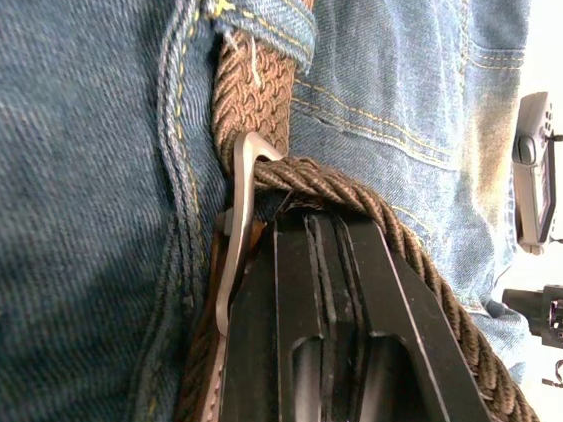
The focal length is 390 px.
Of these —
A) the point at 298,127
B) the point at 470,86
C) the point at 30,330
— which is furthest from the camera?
the point at 470,86

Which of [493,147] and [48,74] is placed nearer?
[48,74]

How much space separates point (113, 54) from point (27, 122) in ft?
0.069

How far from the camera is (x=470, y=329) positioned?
0.070m

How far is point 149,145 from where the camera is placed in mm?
80

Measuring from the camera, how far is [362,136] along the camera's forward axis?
5.54 inches

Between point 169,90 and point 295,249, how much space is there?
0.041 metres

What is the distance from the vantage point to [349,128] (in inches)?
5.35

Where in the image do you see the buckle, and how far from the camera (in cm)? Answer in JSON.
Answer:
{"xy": [239, 216], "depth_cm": 8.0}

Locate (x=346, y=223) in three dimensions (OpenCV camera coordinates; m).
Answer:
(0.013, 0.003, 0.079)

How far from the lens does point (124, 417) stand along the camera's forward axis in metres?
0.075

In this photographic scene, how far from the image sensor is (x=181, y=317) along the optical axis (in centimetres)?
8.2

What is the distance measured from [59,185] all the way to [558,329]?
1.659 feet

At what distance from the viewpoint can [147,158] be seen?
0.261ft

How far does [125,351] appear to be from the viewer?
7.7 centimetres

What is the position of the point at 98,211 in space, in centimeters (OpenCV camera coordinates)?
(-3.4, 0.0, 7.3)

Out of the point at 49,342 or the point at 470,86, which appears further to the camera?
the point at 470,86

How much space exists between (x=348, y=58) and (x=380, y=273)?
0.092m
